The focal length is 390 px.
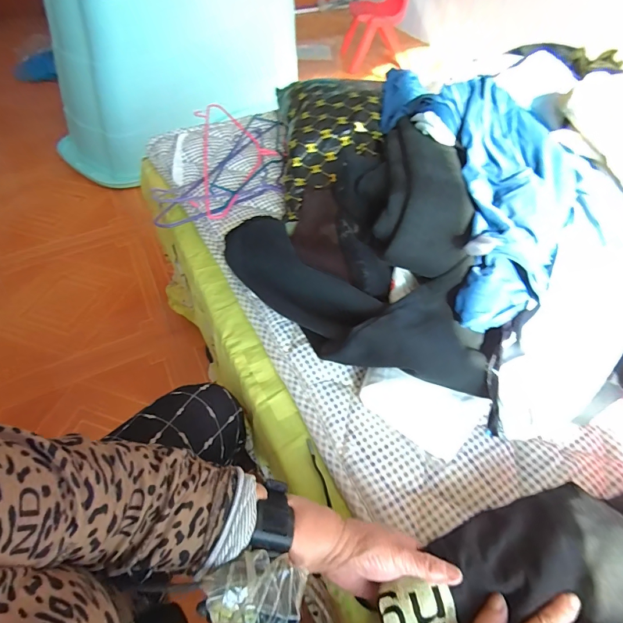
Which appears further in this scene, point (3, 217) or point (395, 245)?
point (3, 217)

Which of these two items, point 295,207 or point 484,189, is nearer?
point 484,189

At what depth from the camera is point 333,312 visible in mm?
492

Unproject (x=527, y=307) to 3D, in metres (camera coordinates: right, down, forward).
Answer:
(0.235, -0.004, 0.419)

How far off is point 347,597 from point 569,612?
0.19 metres

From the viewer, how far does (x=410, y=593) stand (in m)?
0.33

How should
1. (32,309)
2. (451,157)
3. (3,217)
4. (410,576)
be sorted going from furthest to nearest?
(3,217), (32,309), (451,157), (410,576)

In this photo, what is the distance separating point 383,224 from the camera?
449 mm

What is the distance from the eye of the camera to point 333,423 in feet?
1.56

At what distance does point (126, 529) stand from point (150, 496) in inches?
1.03

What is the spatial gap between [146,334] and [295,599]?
0.86 m

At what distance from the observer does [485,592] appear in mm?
334

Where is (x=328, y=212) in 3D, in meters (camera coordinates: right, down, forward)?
(0.025, -0.150, 0.586)

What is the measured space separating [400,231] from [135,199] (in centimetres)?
120.5

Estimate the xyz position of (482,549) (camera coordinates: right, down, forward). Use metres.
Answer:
(0.155, 0.215, 0.349)

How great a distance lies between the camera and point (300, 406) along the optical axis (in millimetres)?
490

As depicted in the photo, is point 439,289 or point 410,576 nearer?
point 410,576

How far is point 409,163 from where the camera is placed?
47.5cm

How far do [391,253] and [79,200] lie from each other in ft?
4.21

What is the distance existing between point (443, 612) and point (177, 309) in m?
0.82

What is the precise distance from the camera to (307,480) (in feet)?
1.47

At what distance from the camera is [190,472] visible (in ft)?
1.04

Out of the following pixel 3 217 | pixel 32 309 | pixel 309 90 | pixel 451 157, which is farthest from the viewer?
pixel 3 217
